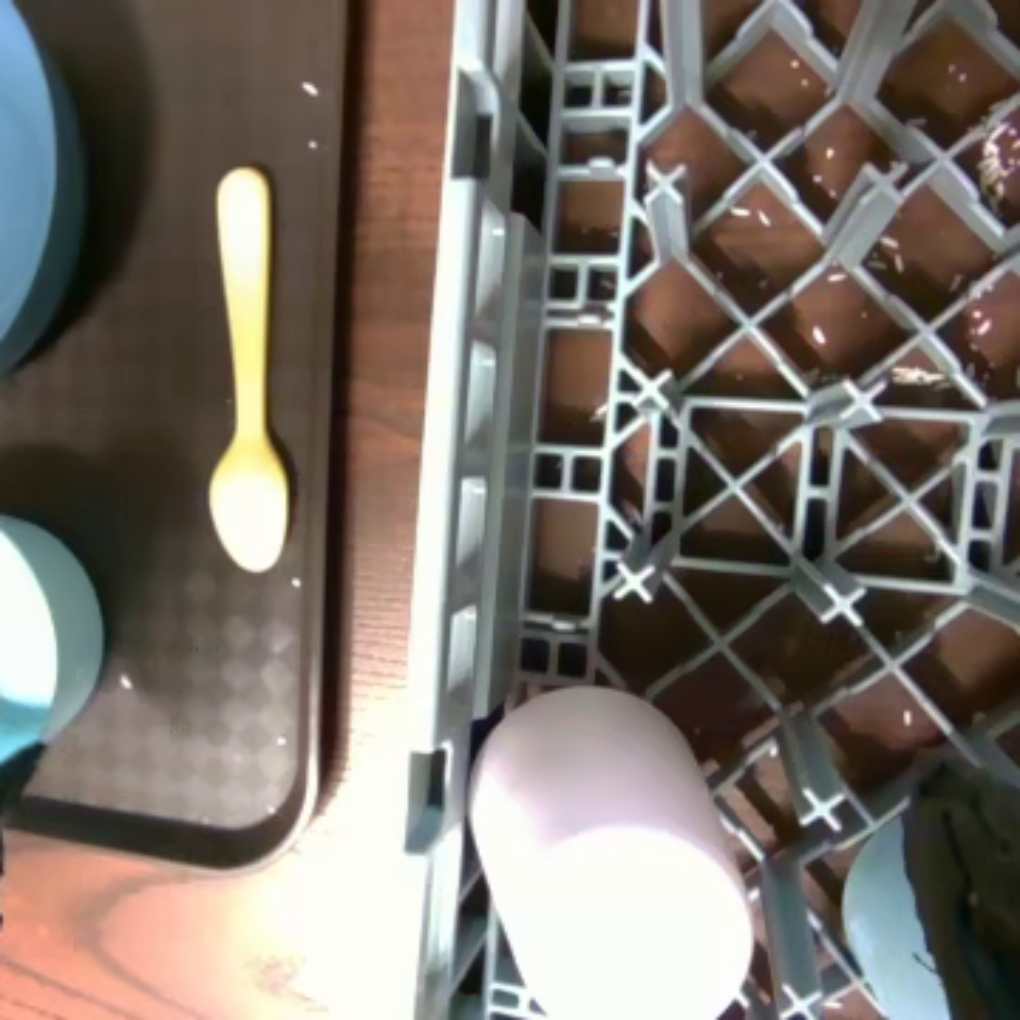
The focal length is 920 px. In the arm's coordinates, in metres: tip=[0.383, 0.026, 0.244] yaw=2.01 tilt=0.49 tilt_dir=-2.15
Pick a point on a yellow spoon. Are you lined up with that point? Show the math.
Yellow spoon: at (250, 491)
Spot straight below the gripper: (622, 594)
Error right in the picture ≈ -0.147 m
Error up in the picture ≈ 0.036 m
Picture right, in the arm's axes = (cos(yaw), sin(yaw)) = (cos(2.01), sin(2.01)) = (-0.425, 0.905)
Picture up, in the arm's axes = (-sin(yaw), cos(yaw)) = (-0.905, -0.425)
Move = error right * picture right + error up * picture up = -0.147 * (-0.425, 0.905) + 0.036 * (-0.905, -0.425) = (0.030, -0.148) m
New position = tip + move = (0.383, 0.026) + (0.030, -0.148) = (0.413, -0.122) m
Length of the move = sqrt(0.030^2 + (-0.148)^2) = 0.151 m
Lined up (within 0.02 m)? 0.151 >= 0.02, so no
